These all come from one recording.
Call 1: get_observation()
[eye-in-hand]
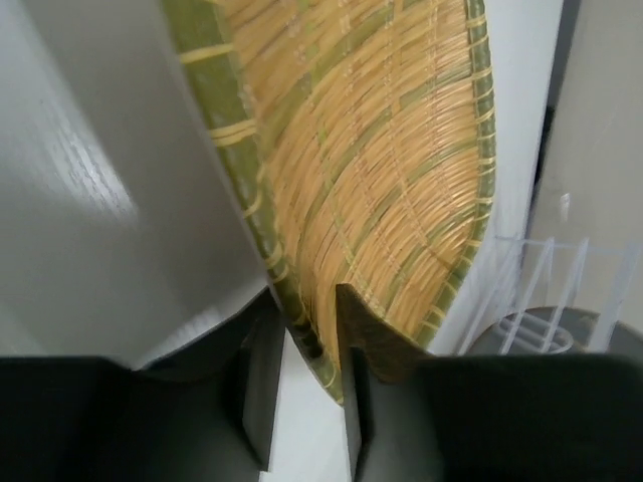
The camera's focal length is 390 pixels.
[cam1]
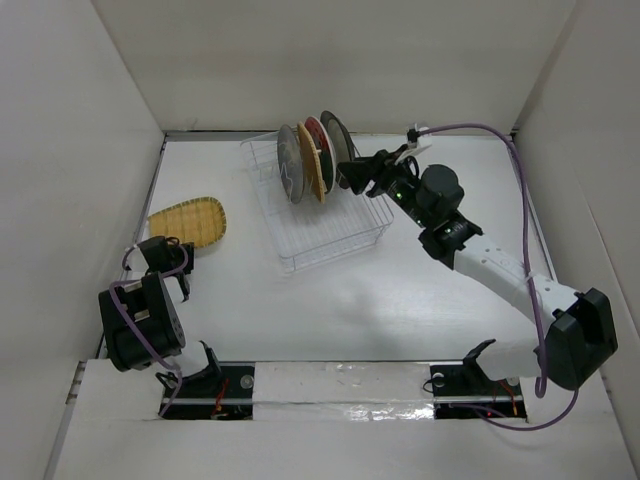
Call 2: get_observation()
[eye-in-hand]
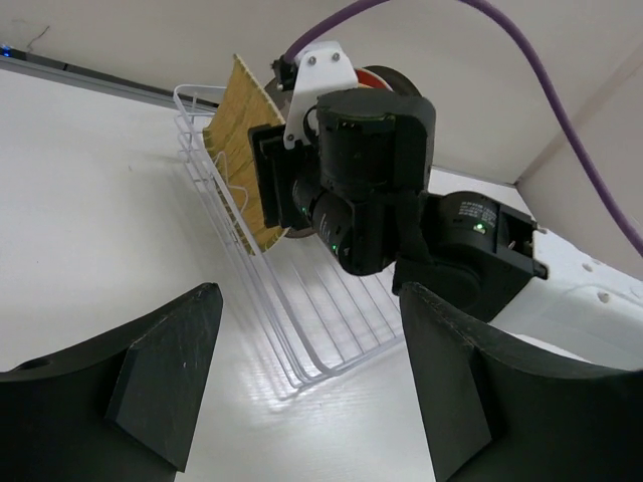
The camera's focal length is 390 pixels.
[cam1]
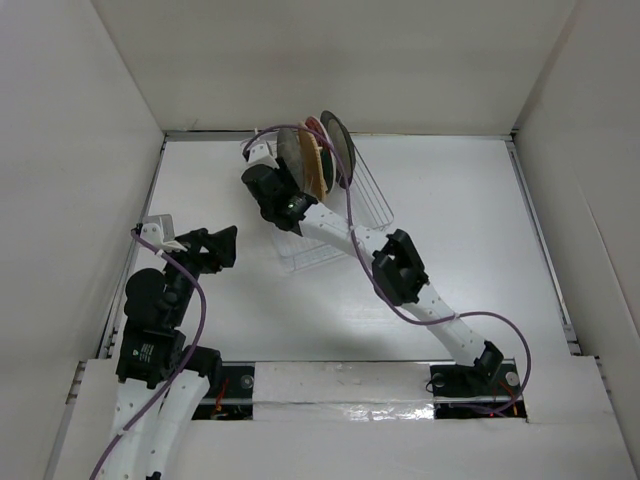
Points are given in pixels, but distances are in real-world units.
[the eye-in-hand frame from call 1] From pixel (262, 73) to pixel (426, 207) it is 0.139m.
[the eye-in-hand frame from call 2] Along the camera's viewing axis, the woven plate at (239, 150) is 0.468m out.
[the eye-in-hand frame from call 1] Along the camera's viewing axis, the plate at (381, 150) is 0.181m out.
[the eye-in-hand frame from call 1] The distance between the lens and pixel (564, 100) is 0.457m.
